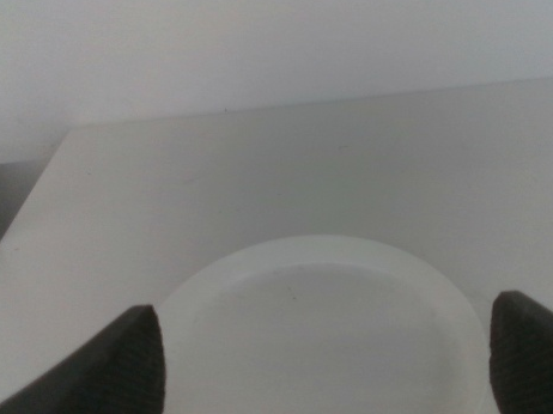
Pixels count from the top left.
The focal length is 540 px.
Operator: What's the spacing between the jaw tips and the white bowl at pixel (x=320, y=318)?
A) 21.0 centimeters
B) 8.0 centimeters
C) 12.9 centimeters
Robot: A)
